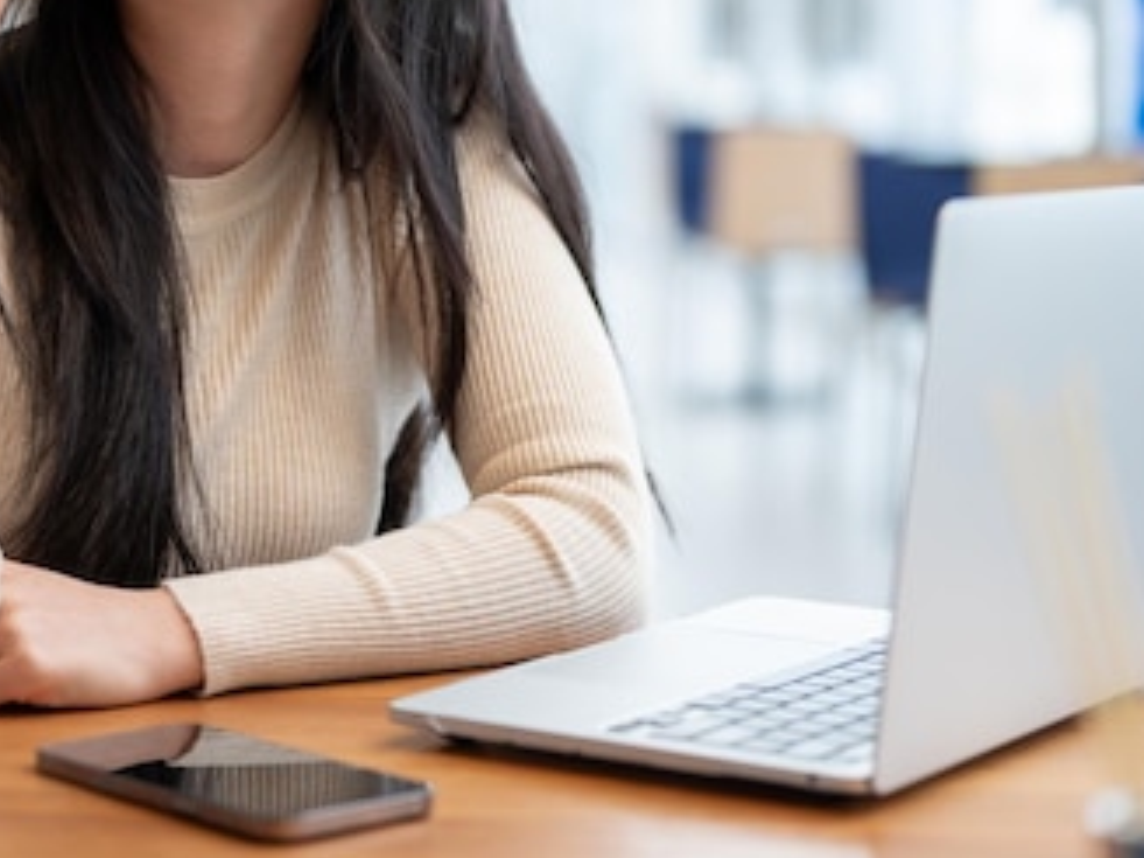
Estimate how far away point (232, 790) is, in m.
1.095
